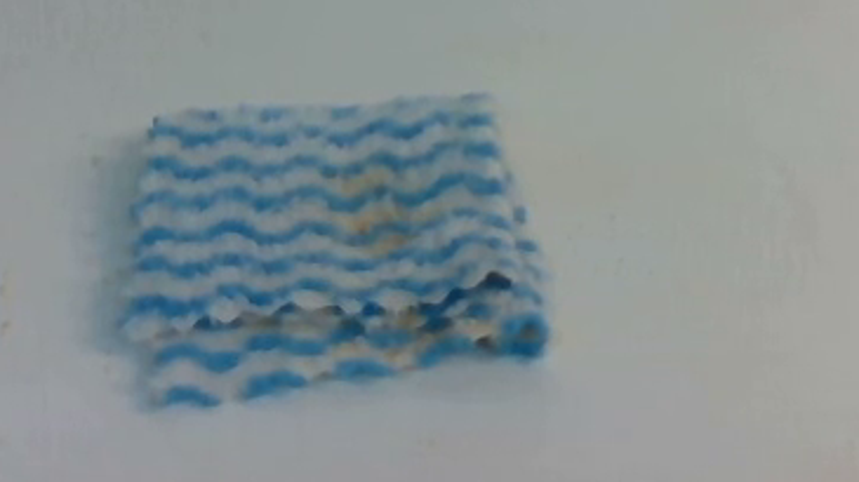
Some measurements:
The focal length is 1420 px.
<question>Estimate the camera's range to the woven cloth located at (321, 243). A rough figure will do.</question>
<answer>16 inches</answer>
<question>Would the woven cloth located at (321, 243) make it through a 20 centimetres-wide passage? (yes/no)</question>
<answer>yes</answer>
